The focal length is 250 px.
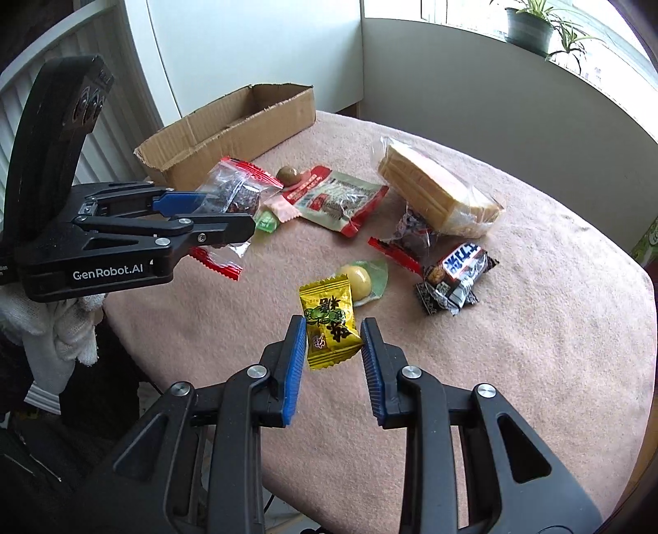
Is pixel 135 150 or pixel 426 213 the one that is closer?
pixel 426 213

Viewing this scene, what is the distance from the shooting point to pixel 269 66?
440 mm

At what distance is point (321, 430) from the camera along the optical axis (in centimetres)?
13.2

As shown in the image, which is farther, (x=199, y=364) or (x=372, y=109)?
(x=372, y=109)

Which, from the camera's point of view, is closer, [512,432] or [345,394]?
[512,432]

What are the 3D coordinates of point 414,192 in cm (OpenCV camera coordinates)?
(6.9, -5.5, 19.5)

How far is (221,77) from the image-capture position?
37.3 centimetres

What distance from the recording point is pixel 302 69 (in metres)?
0.512

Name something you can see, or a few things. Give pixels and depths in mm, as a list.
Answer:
- dark chocolate wrapper (457,275): 161 mm
- yellow candy packet (329,325): 115 mm
- small green candy (265,224): 228 mm

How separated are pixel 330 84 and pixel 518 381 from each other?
0.786m

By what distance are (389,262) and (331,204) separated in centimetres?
7.7

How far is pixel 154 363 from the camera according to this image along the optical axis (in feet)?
0.523

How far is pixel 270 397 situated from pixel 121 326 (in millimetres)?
218

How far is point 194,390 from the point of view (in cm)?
6.5

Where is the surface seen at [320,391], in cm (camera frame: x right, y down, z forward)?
(-0.6, 8.5, 14.8)

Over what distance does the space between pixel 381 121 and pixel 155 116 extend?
0.727 metres

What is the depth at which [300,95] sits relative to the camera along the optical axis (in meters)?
0.304

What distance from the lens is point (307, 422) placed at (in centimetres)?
13.6
